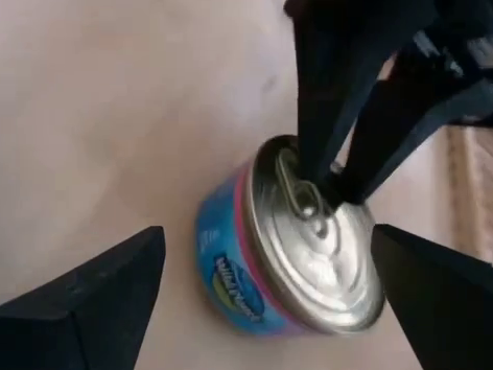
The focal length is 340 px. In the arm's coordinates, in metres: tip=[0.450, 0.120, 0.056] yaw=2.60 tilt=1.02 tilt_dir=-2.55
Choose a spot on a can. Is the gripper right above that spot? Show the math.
Can: at (289, 277)
Spot straight below the gripper: (242, 256)
Gap right in the image ≈ 0.013 m
Gap up in the image ≈ -0.008 m
Image right, in the arm's axes = (cos(yaw), sin(yaw)) = (cos(2.60), sin(2.60)) = (-0.857, 0.516)
Image up, in the arm's axes = (-sin(yaw), cos(yaw)) = (-0.516, -0.857)
Move = gap right × image right + gap up × image up = 0.013 × (-0.857, 0.516) + (-0.008) × (-0.516, -0.857) = (-0.007, 0.014) m
Goal = tip + move = (0.450, 0.120) + (-0.007, 0.014) = (0.443, 0.134) m
Distance to move = √((-0.007)² + 0.014²) = 0.016 m
Lined up (within 0.02 m)? 0.016 < 0.02, so yes
